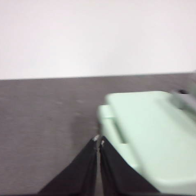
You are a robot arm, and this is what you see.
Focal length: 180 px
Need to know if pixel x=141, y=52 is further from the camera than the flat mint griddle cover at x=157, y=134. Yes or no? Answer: yes
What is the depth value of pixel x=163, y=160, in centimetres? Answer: 26.8
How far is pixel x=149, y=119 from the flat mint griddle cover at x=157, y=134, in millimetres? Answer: 45
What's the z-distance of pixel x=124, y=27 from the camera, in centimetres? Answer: 70.1
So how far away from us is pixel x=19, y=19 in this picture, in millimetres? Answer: 622
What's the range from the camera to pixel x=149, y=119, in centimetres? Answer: 35.7
